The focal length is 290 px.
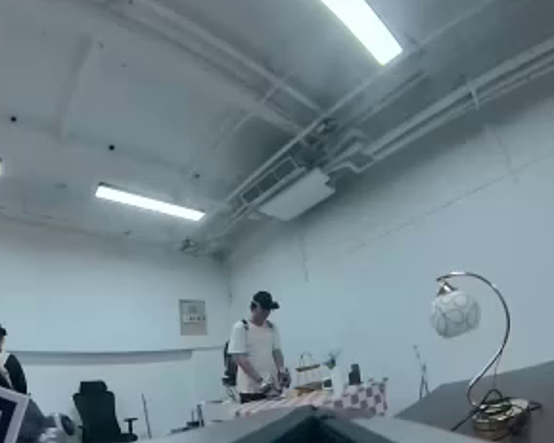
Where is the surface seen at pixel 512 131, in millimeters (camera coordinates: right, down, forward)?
(2022, -868, 2034)

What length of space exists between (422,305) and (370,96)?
2032mm

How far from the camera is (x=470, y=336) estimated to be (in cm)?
195.5

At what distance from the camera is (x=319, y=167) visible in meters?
2.875

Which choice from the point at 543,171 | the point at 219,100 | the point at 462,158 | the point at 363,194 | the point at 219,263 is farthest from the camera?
the point at 219,263

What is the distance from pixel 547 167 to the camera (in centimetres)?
176.7

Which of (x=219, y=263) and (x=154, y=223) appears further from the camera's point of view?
(x=219, y=263)

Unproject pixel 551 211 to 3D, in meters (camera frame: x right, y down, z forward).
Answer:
(2.118, -0.151, 1.688)

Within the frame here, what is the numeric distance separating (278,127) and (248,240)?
210.4cm

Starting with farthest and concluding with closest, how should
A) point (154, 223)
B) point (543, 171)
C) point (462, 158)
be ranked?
1. point (154, 223)
2. point (462, 158)
3. point (543, 171)

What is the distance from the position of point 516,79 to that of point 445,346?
233.8 cm

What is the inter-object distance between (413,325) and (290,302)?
1.630m

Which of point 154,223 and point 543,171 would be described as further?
point 154,223

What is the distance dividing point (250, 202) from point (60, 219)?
2.315 meters

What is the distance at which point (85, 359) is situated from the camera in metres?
2.843

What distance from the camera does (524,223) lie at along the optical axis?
72.32 inches

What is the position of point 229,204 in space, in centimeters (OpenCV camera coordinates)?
(-62.0, -22.7, 377.0)

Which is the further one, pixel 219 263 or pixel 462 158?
pixel 219 263

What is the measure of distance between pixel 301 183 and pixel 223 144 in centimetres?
95.5

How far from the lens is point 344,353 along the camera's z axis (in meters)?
2.823

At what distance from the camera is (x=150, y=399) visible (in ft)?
10.172

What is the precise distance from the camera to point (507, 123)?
82.08 inches

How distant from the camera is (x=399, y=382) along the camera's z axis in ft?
7.548
